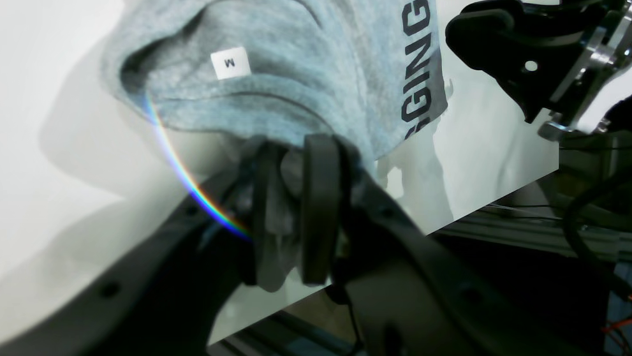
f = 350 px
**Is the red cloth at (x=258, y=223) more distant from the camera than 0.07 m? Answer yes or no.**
Not in frame

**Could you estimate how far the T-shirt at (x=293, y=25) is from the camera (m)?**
0.144

